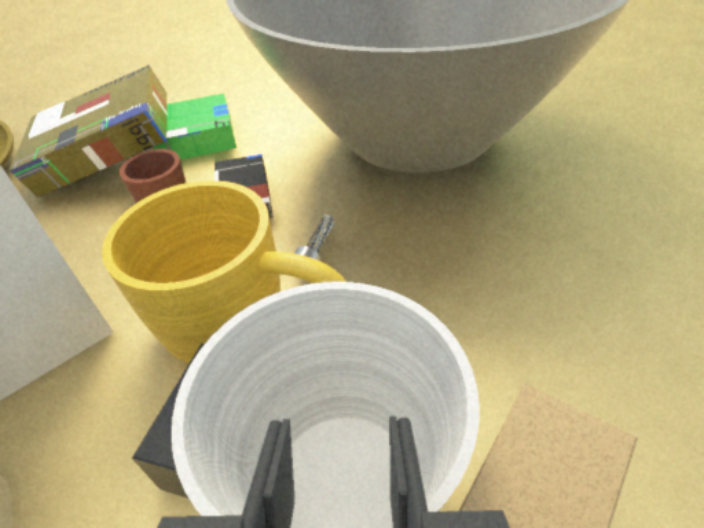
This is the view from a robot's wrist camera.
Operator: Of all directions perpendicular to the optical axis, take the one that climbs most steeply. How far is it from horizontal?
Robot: 45°
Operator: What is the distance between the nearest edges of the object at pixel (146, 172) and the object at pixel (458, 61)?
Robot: 8.6cm
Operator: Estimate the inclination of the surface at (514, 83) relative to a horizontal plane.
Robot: 62°
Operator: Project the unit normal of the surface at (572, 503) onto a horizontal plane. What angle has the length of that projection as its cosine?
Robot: 90°
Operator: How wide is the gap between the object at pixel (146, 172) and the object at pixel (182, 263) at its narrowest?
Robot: 7.4cm
